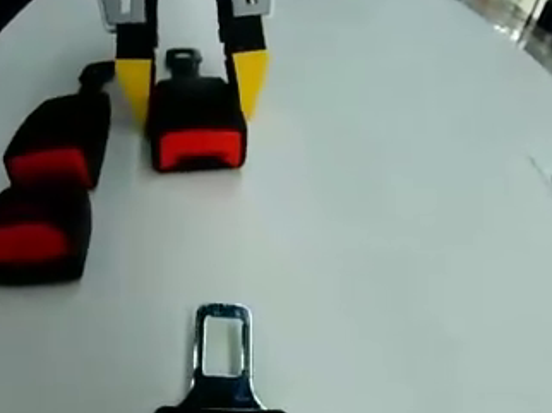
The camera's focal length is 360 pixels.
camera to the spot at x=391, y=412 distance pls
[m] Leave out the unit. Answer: 0.134
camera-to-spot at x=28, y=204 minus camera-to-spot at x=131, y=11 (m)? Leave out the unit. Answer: -0.048
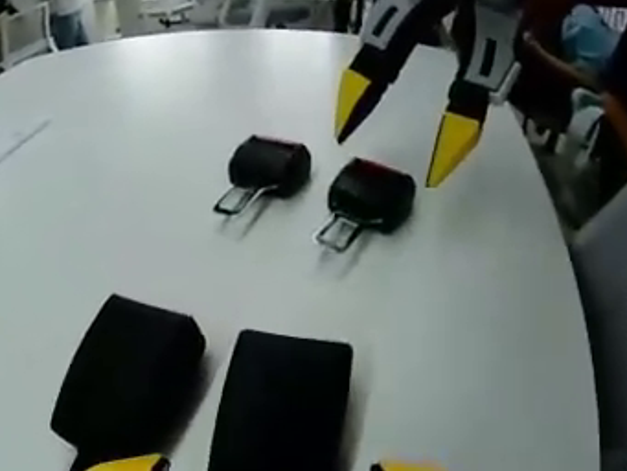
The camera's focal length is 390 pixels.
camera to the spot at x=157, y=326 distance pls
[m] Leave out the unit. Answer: 0.158
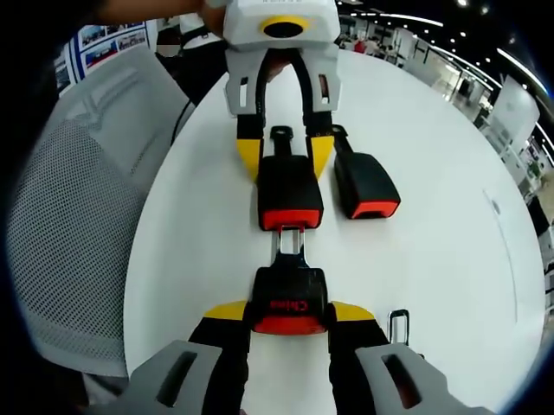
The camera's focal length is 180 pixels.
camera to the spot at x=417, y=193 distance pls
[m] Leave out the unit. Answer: 0.186
